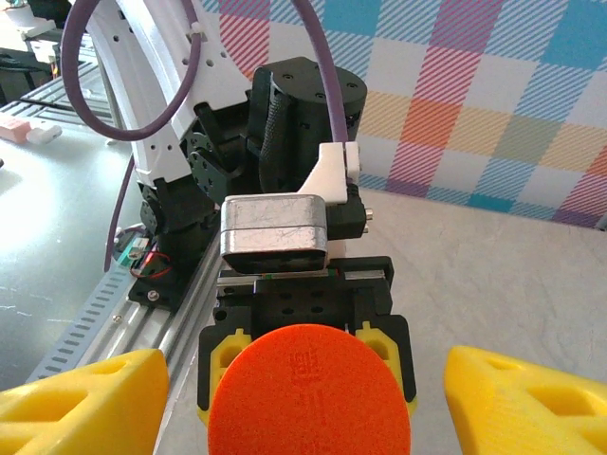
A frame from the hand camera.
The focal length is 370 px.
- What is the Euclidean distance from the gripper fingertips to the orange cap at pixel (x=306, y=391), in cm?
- 0.5 centimetres in a straight line.
